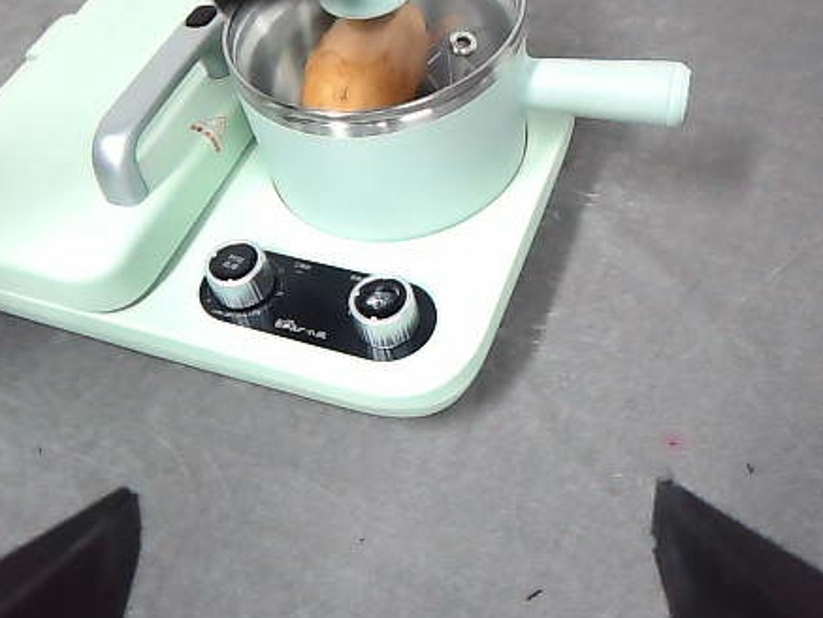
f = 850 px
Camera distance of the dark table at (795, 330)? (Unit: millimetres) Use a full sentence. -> The distance from the camera to the dark table at (795, 330) is 457 millimetres.
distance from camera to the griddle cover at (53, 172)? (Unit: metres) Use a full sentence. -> The griddle cover at (53, 172) has a depth from the camera of 0.486 metres.
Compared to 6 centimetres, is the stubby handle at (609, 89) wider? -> no
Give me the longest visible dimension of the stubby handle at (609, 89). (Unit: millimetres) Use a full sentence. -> Physically, the stubby handle at (609, 89) is about 80 millimetres in length.
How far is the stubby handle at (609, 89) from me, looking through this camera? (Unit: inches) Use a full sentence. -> From the viewpoint of this photo, the stubby handle at (609, 89) is 16.7 inches away.
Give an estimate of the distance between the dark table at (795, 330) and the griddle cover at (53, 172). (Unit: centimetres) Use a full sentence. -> The actual distance between the dark table at (795, 330) and the griddle cover at (53, 172) is close to 42.0 centimetres.
